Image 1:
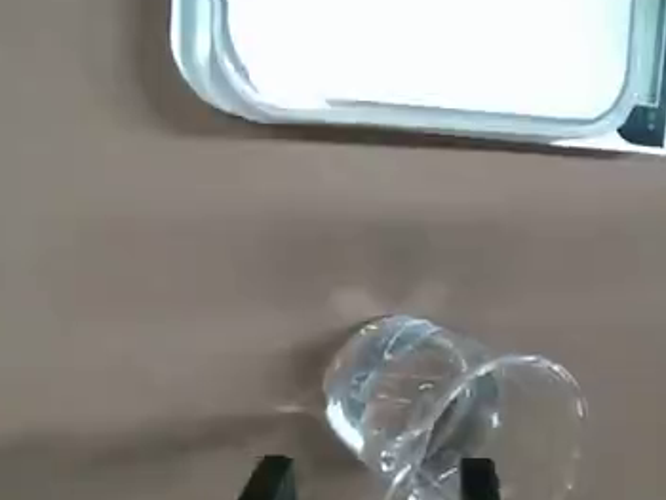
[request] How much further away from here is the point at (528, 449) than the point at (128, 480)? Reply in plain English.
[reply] It's 5.2 centimetres farther away.
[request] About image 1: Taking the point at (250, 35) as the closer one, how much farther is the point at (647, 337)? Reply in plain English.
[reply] 11.3 centimetres more distance.
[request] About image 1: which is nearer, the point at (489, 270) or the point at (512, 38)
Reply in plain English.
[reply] Closer: the point at (512, 38)
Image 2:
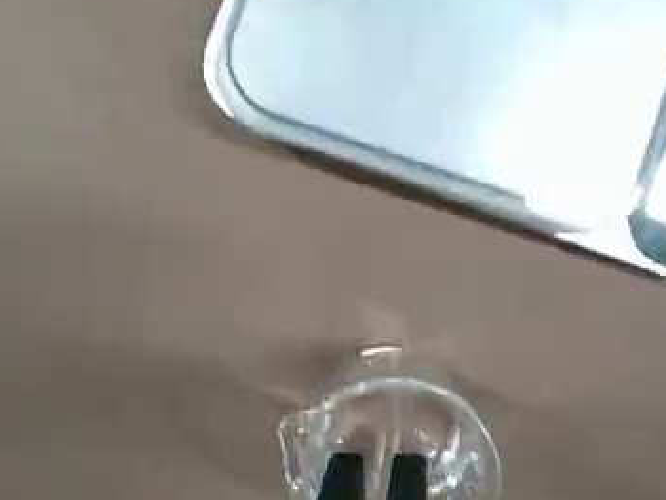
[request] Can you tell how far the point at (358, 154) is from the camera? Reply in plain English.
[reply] About 23.9 centimetres from the camera.
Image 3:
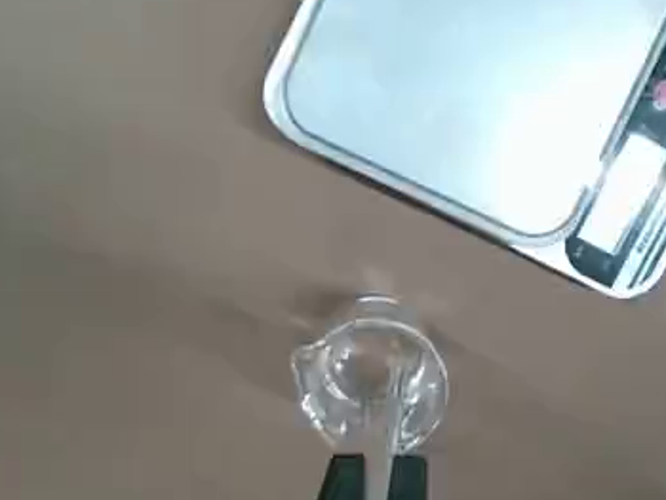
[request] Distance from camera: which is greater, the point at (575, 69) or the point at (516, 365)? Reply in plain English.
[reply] It would be the point at (516, 365).
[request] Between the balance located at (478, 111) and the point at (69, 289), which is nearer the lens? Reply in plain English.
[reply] Going with the balance located at (478, 111).
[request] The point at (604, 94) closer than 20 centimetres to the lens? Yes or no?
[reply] no
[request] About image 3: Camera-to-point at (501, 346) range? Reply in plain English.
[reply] It's about 36.2 centimetres away.
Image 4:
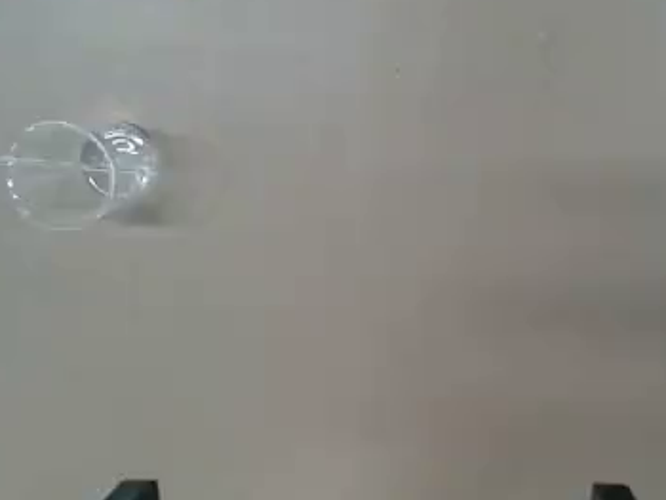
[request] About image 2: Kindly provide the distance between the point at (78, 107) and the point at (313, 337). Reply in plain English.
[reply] I'd say 11.9 centimetres.
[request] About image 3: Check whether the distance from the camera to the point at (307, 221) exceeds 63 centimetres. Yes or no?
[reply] no
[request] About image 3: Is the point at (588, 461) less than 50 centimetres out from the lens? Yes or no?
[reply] yes
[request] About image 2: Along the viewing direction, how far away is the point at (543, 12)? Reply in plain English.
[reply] The depth is 23.3 centimetres.
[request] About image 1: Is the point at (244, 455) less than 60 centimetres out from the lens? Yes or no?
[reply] yes
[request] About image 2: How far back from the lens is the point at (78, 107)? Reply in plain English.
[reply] Somewhere near 27.9 centimetres.
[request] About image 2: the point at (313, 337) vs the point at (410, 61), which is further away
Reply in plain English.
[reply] The point at (313, 337) sits farther back.
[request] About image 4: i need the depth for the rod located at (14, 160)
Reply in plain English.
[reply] About 64.5 centimetres.
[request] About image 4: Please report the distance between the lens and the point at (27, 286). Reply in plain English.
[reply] 67.0 centimetres or so.
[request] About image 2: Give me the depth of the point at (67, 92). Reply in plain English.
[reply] It's 27.9 centimetres away.
